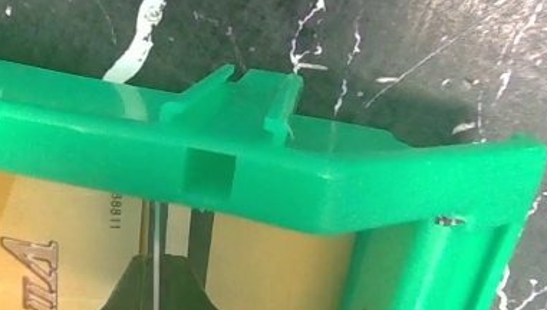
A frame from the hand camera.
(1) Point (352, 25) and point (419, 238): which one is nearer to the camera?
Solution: point (419, 238)
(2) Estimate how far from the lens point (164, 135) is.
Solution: around 85 mm
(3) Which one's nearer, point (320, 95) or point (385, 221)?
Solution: point (385, 221)
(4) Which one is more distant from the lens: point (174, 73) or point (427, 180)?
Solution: point (174, 73)
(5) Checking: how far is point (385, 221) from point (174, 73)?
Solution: around 84 mm
